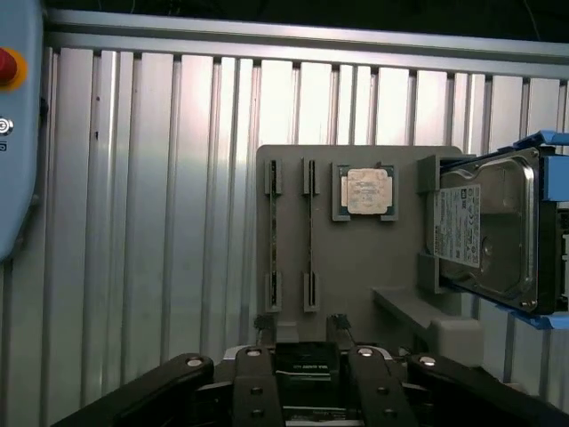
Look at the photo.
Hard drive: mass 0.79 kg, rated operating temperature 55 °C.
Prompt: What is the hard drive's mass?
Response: 0.79 kg

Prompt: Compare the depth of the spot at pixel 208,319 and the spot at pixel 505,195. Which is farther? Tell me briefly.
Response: The spot at pixel 208,319, I'd say.

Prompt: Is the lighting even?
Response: No, the metal surface is glaringly bright near the top and darker elsewhere.

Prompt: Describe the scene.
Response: A grey fixture sits on a ridged metal surface, holding a square processor chip and thin narrow boards in slots. A hard drive with blue parts around it is at the right, and part of a light blue control box with a red button shows at the left. The black gripper is at the bottom edge.

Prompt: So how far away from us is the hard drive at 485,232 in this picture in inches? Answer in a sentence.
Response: I'd say 9.7 inches.

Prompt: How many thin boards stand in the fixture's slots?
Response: There are two thin boards in the slots.

